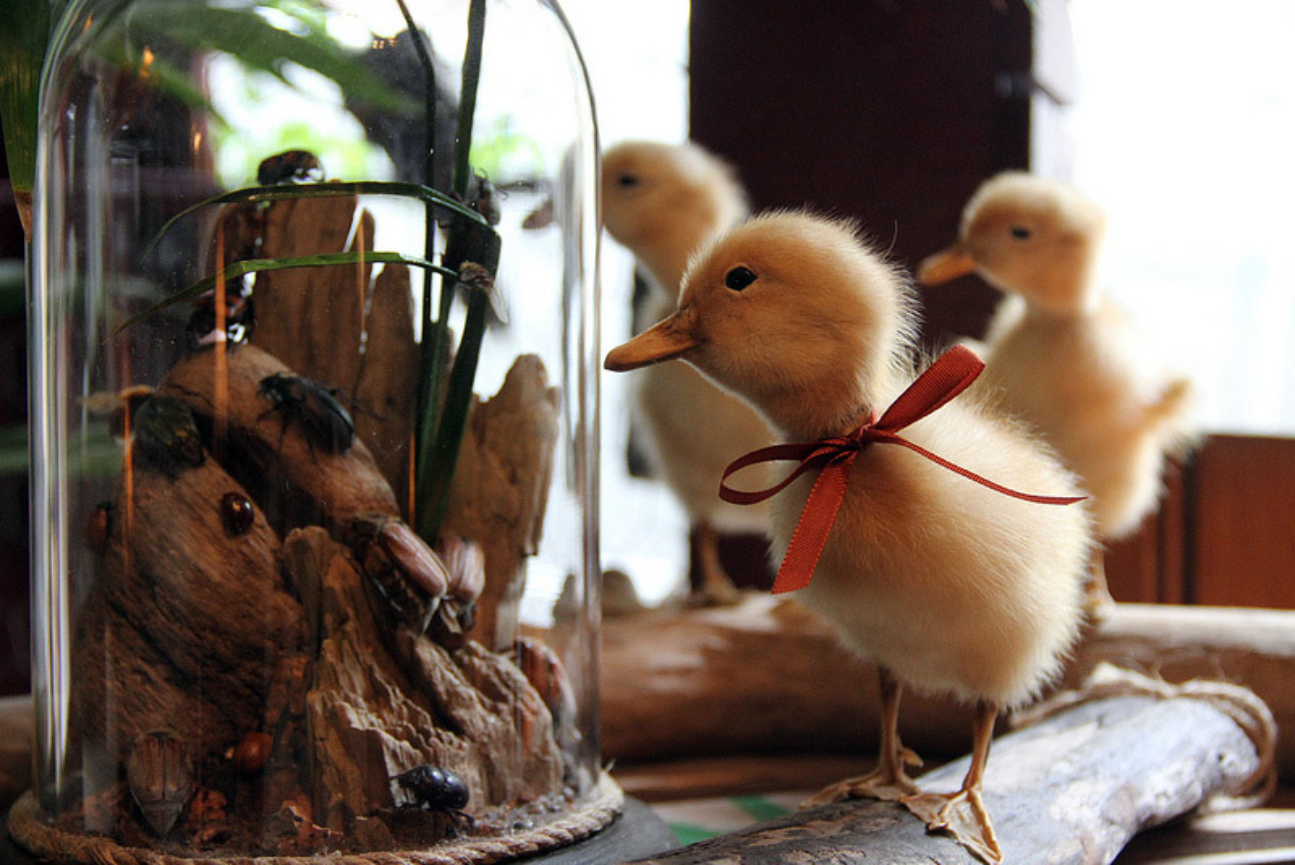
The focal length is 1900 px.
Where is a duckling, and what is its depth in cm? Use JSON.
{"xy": [680, 394], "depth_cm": 61.4}
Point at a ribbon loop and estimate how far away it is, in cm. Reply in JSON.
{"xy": [849, 449], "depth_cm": 39.7}
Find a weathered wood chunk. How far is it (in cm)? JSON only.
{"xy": [507, 488], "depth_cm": 44.1}
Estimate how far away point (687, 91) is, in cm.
75.4
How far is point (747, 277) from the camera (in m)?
0.392
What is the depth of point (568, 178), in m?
0.475
